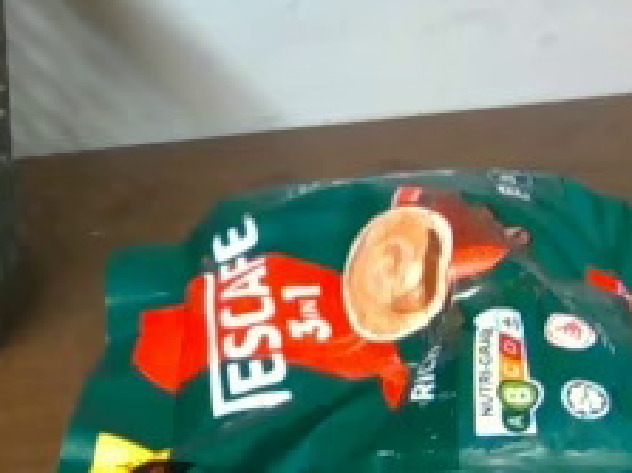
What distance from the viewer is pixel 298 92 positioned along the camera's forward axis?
630mm

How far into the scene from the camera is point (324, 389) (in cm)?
30.9

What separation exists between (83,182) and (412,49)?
0.24m

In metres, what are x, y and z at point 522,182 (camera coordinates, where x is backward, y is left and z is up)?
(-0.392, -0.083, 0.022)

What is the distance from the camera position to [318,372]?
31.6 centimetres

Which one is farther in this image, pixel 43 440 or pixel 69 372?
pixel 69 372

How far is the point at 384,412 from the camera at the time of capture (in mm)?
290

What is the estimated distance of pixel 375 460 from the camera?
0.27 m

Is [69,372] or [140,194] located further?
[140,194]

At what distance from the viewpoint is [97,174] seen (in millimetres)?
587

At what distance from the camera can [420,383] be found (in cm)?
28.8

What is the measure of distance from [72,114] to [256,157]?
5.02 inches

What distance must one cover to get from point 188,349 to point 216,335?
1.4cm

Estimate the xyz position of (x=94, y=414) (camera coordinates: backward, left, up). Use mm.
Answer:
(-315, 78, -63)

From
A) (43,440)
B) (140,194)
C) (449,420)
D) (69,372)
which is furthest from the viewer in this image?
(140,194)

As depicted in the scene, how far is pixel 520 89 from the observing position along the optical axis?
662mm

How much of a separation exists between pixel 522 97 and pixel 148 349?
15.45 inches

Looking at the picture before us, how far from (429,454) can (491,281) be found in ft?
0.22

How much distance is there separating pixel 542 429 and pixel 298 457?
72 mm

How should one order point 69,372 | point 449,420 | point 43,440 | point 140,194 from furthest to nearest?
point 140,194
point 69,372
point 43,440
point 449,420

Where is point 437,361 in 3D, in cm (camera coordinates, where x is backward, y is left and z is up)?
(-29.1, -3.6, -3.9)

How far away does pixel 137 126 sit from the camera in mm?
618
